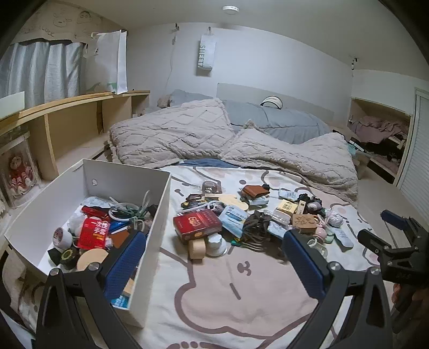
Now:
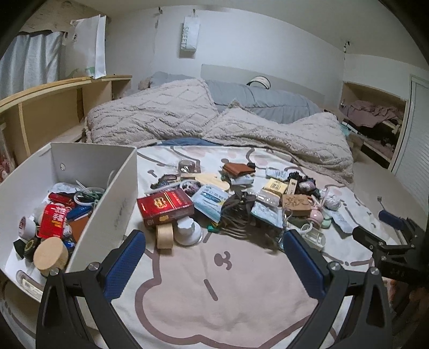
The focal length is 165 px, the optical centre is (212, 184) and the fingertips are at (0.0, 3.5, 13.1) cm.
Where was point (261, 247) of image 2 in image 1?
[274, 258]
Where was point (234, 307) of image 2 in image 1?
[253, 304]
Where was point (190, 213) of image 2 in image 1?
[218, 230]
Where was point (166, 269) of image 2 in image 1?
[198, 275]
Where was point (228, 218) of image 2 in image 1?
[248, 235]
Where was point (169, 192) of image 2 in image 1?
[200, 213]
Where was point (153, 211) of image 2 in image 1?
[190, 228]
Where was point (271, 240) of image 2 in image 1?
[283, 253]
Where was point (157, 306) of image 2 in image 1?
[193, 304]
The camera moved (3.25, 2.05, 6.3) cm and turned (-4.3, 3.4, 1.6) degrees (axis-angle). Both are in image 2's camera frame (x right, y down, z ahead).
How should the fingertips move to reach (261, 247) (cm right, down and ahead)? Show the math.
Same point in image 1: (274, 258)
Lens distortion: too large to triangulate
Depth by eye ≈ 26.9 cm
Right of the camera ≈ 8.5 cm
Down from the camera ≈ 11.3 cm
Offset = (right, down, depth) − fingertips = (8.5, 11.3, 26.9) − (0.0, 3.5, 13.1) = (8.5, 7.8, 13.8) cm
If I closed now, would that point be between the fingertips? no
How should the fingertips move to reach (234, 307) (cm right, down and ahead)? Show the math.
Same point in image 1: (253, 304)
Lens distortion: too large to triangulate
Depth by eye ≈ 17.7 cm
Right of the camera ≈ 2.9 cm
Down from the camera ≈ 16.6 cm
Offset = (right, down, depth) − fingertips = (2.9, 16.6, 17.7) − (0.0, 3.5, 13.1) = (2.9, 13.1, 4.6) cm
If I closed now, would that point be between the fingertips? no
